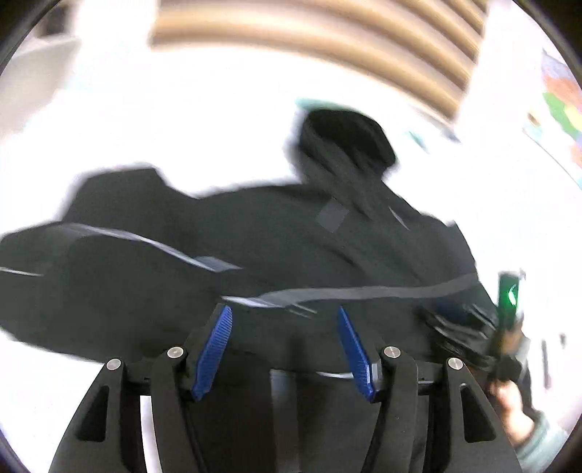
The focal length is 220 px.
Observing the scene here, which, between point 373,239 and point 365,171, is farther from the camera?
point 365,171

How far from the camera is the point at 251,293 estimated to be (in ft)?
0.72

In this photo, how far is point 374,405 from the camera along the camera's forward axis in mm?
159

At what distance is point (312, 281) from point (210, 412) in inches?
6.78

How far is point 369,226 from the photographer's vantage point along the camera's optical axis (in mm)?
347

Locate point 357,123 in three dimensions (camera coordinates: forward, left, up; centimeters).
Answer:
(43.7, -16.1, 27.6)

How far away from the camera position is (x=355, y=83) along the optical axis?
690mm

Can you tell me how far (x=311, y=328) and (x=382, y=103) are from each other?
0.96 metres

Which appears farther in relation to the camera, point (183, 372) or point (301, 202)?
point (301, 202)

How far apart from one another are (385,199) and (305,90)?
0.60m

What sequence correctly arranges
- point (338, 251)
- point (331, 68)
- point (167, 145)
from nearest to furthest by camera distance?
point (338, 251) → point (167, 145) → point (331, 68)

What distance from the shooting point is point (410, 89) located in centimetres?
67.4

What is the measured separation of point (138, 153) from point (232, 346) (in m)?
0.40

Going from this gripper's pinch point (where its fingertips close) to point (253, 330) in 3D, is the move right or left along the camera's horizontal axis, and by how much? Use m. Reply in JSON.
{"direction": "left", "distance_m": 0.029}

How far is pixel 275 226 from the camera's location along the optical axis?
0.958ft

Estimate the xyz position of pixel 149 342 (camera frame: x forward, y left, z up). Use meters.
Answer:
(0.148, 0.113, -0.081)

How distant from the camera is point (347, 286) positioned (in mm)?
258

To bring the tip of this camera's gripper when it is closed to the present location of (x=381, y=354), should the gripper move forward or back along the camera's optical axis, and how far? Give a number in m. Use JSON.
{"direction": "back", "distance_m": 0.059}

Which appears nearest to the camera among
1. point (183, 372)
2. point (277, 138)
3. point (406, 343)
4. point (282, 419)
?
point (183, 372)

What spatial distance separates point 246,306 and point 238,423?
11.0cm

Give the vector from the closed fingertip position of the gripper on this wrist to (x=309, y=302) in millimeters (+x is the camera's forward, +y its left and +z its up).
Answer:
(99, -25, -24)

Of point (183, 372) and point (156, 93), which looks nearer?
point (183, 372)

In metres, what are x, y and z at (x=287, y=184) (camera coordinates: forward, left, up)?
(0.347, -0.003, 0.097)

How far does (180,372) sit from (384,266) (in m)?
0.29

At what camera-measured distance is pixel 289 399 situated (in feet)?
0.51

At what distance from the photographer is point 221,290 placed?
208 millimetres

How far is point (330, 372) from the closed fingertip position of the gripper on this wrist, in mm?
103
